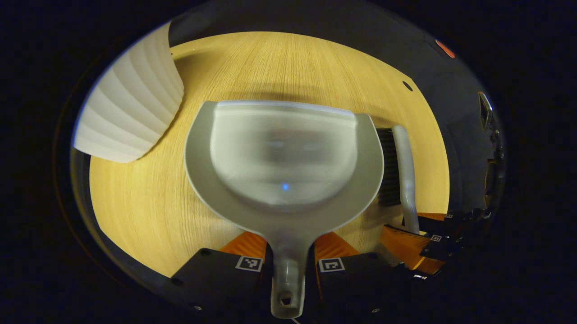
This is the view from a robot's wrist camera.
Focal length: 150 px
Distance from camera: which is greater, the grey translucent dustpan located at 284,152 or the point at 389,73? the point at 389,73
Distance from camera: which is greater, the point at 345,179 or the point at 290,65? the point at 290,65
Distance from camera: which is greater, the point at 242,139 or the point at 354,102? the point at 354,102
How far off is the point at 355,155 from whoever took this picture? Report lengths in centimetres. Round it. about 16 centimetres
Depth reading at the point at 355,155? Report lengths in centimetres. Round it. about 16 centimetres
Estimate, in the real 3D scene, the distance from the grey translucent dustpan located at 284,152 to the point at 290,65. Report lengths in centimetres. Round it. about 19 centimetres
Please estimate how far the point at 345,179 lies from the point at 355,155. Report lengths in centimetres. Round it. about 4 centimetres
